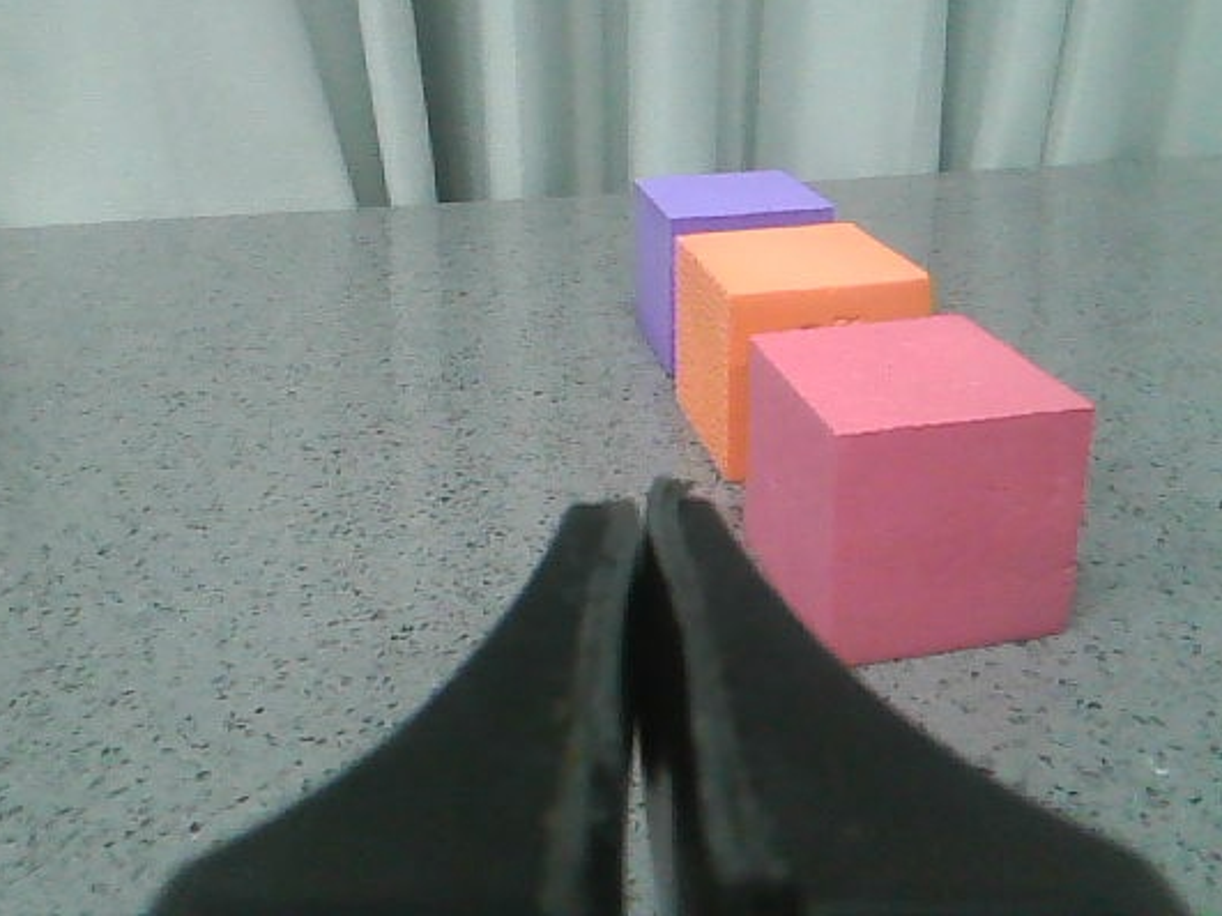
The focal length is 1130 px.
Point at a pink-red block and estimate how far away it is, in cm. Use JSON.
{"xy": [919, 461], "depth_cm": 23.8}
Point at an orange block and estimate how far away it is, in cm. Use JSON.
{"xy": [797, 277], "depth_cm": 32.7}
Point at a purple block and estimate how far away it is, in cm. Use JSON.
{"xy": [723, 201], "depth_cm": 40.9}
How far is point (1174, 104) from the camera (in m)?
0.734
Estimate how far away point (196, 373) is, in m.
0.417
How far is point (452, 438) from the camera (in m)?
0.363
